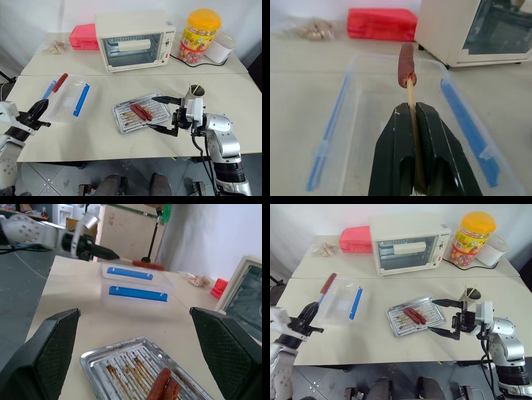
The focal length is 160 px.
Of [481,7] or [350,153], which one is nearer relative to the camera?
[350,153]

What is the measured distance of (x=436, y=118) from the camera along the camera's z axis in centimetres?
7.3

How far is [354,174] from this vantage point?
15.7 cm

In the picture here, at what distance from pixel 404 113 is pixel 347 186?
11.4 centimetres

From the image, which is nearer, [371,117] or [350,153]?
[350,153]

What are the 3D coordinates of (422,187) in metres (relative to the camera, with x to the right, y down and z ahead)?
(0.009, 0.036, 0.064)

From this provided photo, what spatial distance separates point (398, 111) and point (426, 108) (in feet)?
0.048

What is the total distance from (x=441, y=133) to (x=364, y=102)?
0.192 metres

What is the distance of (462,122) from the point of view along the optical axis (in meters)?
0.237

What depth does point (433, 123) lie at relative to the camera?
0.228 ft

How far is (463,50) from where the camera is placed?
344 mm

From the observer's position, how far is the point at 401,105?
89 millimetres

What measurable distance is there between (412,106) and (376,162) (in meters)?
0.041

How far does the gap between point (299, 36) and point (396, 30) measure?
0.267m

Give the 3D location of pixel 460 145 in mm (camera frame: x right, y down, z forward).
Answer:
(24, 18, 63)

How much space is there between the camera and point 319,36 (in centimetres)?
42.5

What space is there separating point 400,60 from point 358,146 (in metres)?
0.107

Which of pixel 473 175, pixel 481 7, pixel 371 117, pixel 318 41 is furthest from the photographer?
pixel 318 41

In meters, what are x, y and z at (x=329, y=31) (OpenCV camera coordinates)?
(-0.190, -0.184, 0.430)

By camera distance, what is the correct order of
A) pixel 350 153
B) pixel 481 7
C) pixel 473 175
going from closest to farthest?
pixel 473 175 → pixel 350 153 → pixel 481 7

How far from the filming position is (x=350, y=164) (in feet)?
0.540

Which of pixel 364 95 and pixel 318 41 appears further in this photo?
pixel 318 41
